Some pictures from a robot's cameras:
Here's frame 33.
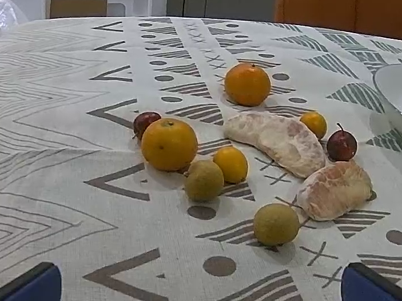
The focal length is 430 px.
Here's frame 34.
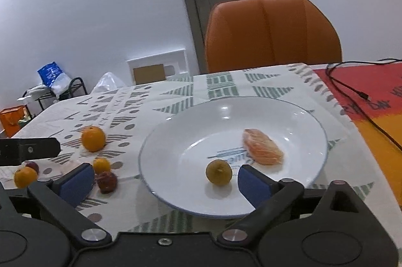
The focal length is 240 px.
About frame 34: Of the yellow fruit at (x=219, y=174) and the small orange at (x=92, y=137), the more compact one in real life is the yellow fruit.
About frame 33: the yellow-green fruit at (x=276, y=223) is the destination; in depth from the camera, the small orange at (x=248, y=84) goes closer
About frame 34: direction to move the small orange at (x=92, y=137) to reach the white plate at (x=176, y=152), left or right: right
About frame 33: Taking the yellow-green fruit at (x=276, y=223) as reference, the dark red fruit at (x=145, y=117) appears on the left side in the photo.
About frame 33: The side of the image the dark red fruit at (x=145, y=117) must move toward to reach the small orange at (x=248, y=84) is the right.
